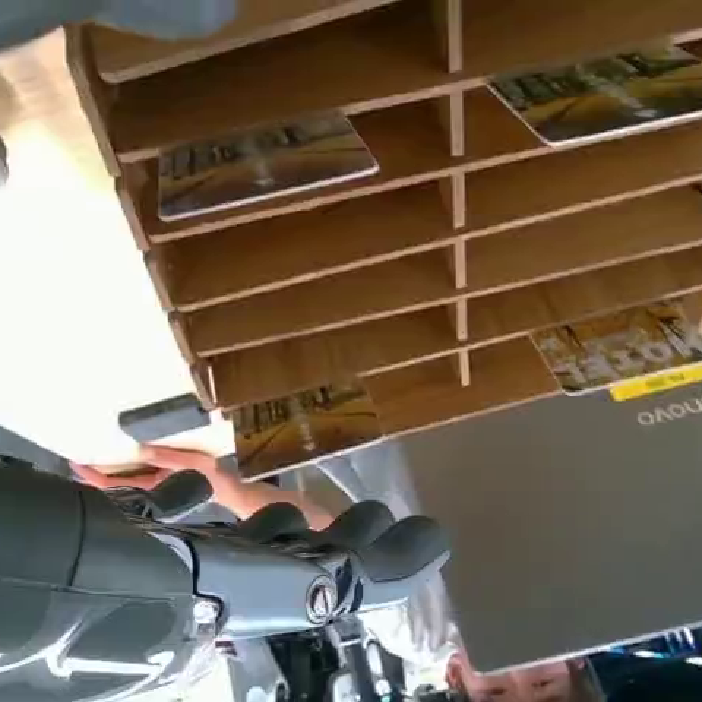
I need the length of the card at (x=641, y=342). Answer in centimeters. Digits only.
5.3
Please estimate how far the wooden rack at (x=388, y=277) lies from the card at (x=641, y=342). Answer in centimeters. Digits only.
9.4
